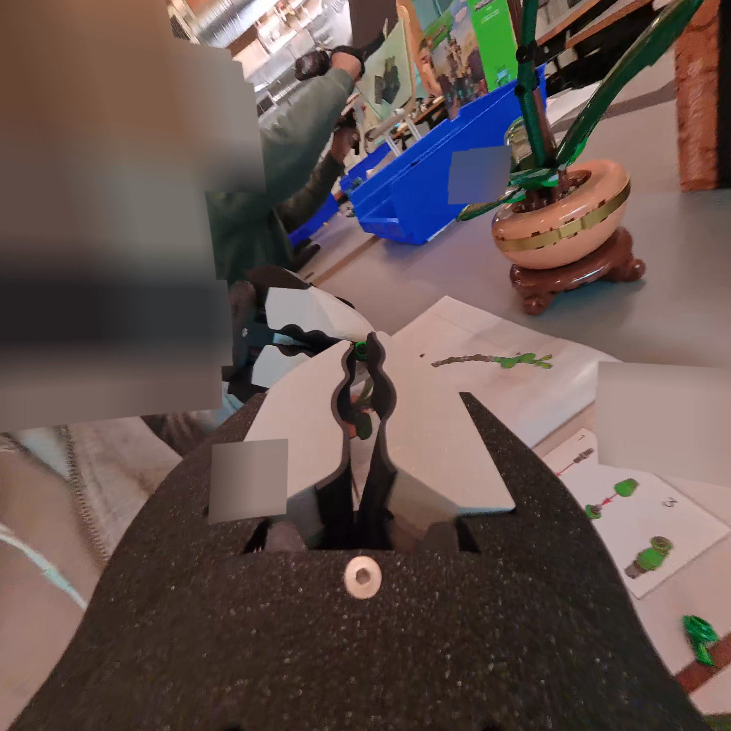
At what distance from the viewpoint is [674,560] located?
110 mm

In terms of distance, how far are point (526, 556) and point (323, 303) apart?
13.6cm

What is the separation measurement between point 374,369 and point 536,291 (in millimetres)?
170

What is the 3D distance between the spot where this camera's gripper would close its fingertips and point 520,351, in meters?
0.135

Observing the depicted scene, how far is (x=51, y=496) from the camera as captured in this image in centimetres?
16.9

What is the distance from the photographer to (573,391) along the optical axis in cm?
17.5

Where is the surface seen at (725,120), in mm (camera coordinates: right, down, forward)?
(235, -160, 200)

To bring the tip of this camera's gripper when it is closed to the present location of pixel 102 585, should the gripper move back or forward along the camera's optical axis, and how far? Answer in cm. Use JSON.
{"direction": "back", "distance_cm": 9.2}

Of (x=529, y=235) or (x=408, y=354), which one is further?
(x=529, y=235)

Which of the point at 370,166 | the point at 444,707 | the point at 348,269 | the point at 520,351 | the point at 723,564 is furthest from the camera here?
the point at 370,166

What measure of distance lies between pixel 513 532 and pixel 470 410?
0.034 metres

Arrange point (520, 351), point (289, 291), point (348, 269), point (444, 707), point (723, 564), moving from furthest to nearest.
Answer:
point (348, 269), point (520, 351), point (289, 291), point (723, 564), point (444, 707)

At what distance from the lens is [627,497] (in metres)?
0.130

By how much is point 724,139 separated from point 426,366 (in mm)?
286

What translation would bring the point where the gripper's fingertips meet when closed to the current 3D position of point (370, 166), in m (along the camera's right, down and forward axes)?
(0.023, -0.917, 1.286)

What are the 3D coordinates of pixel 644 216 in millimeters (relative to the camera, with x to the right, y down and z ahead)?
(227, -121, 250)

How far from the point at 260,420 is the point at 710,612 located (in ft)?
0.506

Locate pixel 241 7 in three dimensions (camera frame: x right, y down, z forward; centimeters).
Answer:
(-135.2, -390.7, 334.7)

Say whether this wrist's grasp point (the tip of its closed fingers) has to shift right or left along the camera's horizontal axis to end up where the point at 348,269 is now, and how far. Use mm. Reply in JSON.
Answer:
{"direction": "left", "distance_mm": 35}

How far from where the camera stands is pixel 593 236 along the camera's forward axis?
19.1 centimetres

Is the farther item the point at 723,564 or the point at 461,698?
the point at 723,564

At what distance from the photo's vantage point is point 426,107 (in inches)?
137.84

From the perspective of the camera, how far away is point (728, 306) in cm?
16.3

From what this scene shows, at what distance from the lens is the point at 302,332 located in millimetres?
169

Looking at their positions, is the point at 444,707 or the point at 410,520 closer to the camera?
the point at 444,707

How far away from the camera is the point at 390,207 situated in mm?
629

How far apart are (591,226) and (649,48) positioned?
7.6 centimetres
